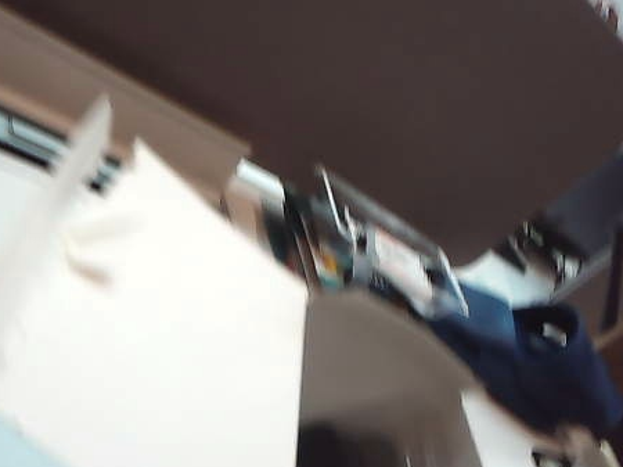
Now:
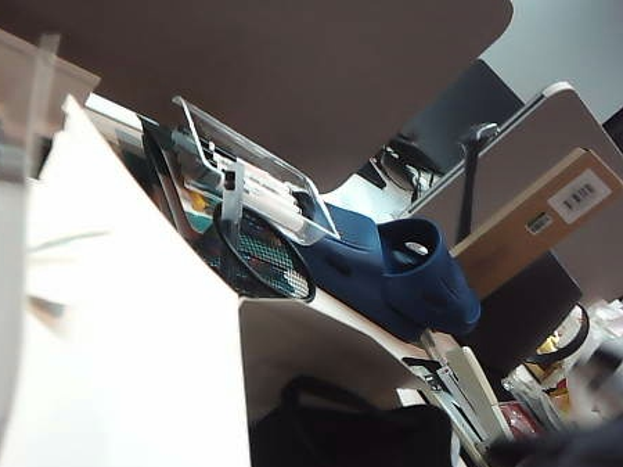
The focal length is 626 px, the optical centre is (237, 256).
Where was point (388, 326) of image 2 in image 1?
[518, 413]
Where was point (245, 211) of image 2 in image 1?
[376, 276]
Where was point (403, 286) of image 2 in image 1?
[537, 374]
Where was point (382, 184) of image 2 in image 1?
[523, 269]
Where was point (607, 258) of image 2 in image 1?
out of view
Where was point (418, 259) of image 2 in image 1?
[555, 347]
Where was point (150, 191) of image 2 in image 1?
[285, 252]
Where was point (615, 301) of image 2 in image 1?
out of view
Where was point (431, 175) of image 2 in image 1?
[578, 262]
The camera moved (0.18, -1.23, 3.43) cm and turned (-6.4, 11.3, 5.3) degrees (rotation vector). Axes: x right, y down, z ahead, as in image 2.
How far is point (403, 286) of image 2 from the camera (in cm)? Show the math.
Same point in image 1: (537, 374)
Lens distortion: small
Without the rotation = (537, 374) rotated by (6.4, -11.3, -5.3) degrees = (400, 277)
Disparity in y = 277 - 286 = -9 px, too small to triangulate
Depth ≈ 71.3 cm
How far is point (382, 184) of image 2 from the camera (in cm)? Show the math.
Same point in image 1: (523, 269)
Lens distortion: small
Without the rotation = (523, 269) rotated by (6.4, -11.3, -5.3) degrees = (383, 181)
Disparity in y = 181 - 184 = -3 px, too small to triangulate
Depth ≈ 126.5 cm
